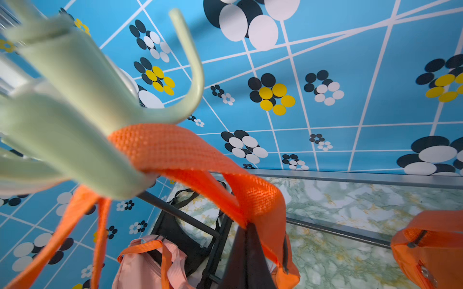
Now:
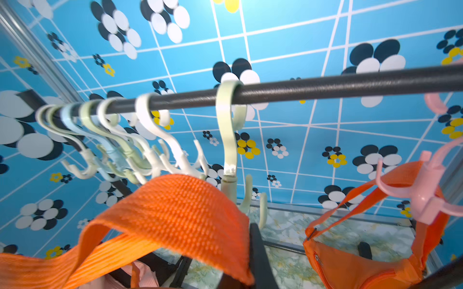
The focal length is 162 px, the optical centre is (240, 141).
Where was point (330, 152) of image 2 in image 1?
[438, 71]
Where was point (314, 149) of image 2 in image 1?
[399, 74]
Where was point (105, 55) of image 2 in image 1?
[69, 7]
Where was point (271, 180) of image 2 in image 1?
[316, 141]
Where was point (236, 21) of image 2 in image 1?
out of view
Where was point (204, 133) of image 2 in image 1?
[212, 89]
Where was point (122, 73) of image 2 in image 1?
[96, 28]
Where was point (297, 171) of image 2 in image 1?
[361, 121]
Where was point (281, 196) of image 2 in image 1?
[333, 162]
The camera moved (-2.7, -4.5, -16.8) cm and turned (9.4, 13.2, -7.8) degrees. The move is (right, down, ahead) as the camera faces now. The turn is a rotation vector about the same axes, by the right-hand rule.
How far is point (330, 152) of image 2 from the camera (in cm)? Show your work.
Match in image 1: (438, 71)
Lens distortion: small
Without the rotation = (438, 71) rotated by (-9.4, -13.2, 7.8) degrees = (363, 130)
Shift in x = 363 - 330 = 33 px
Pixels from centre = 363 - 240 = 123 px
Depth = (focal length * move right - pixels from centre * move ahead) / shift = (162 * (-2.7) - 123 * (-16.8)) / 33 = (-437.4 - (-2066.4)) / 33 = 1629 / 33 = 49.4 cm
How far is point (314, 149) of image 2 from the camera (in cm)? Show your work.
Match in image 1: (399, 74)
Lens distortion: small
Without the rotation = (399, 74) rotated by (-9.4, -13.2, 7.8) degrees = (338, 127)
Shift in x = 338 - 314 = 24 px
Pixels from centre = 338 - 240 = 98 px
Depth = (focal length * move right - pixels from centre * move ahead) / shift = (162 * (-2.7) - 98 * (-16.8)) / 24 = (-437.4 - (-1646.4)) / 24 = 1209 / 24 = 50.4 cm
